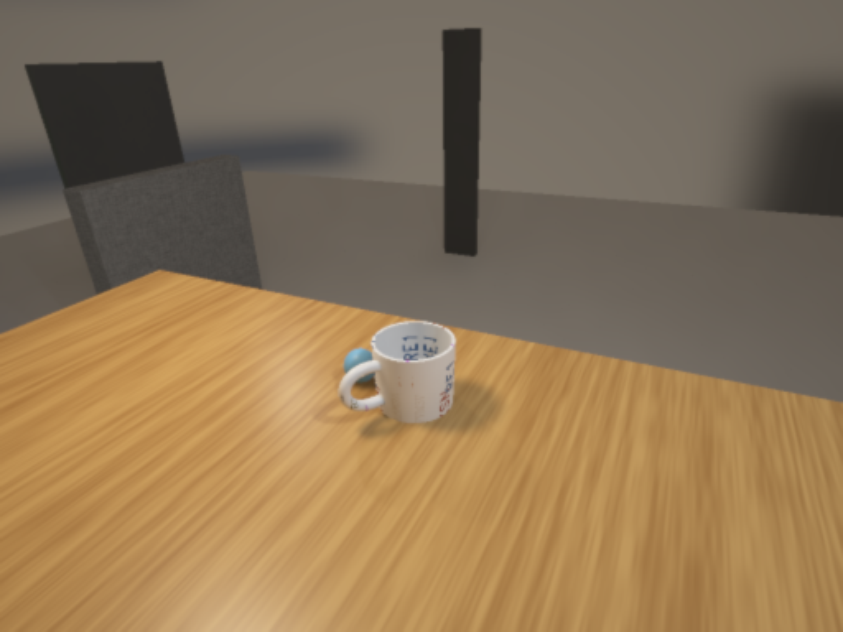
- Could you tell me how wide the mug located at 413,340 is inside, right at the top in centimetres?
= 7
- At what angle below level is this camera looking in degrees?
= 26
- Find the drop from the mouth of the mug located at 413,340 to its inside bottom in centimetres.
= 5
